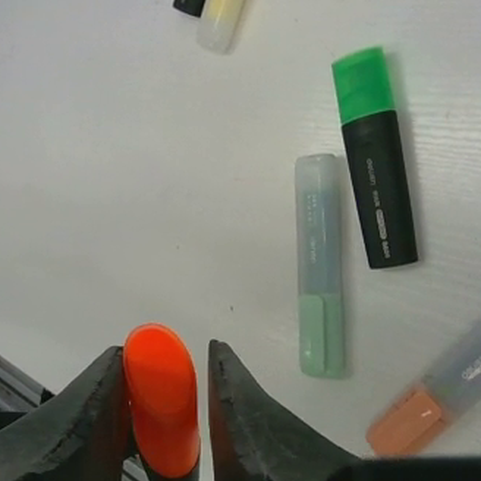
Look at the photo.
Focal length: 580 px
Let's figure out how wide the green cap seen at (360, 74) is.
Around 0.025 meters
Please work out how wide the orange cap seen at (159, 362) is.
Around 0.016 meters
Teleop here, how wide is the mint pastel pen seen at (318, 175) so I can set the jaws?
Around 0.022 meters
